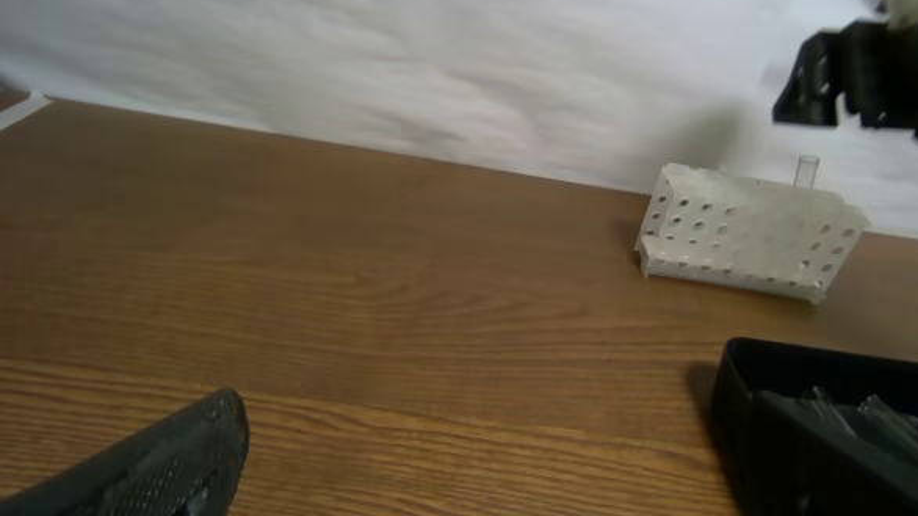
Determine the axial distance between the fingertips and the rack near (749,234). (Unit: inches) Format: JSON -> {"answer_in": 14.3}
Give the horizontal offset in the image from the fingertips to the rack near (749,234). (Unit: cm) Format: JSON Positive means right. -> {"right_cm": 21.6}
